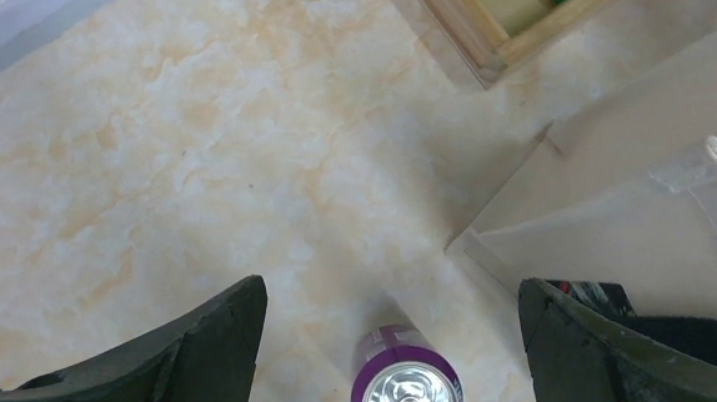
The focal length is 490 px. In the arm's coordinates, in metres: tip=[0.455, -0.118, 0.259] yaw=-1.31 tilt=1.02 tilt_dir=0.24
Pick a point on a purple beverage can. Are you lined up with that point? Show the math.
Purple beverage can: pixel (406, 400)
Going straight down, the gripper lands at: (385, 297)
Gap right in the picture ~ 0.011 m
Gap up in the picture ~ -0.057 m
Picture right, in the arm's axes = (cos(yaw), sin(yaw)) = (cos(-1.31), sin(-1.31)) = (0.258, -0.966)
Picture up, in the arm's axes = (-sin(yaw), cos(yaw)) = (0.966, 0.258)
Move = gap right * picture right + gap up * picture up = 0.011 * (0.258, -0.966) + (-0.057) * (0.966, 0.258) = (-0.052, -0.025) m
Goal = tip + move = (0.455, -0.118) + (-0.052, -0.025) = (0.403, -0.143) m
Length of the move = sqrt((-0.052)**2 + (-0.025)**2) = 0.058 m
Lined up (within 0.02 m)? 0.058 >= 0.02, so no
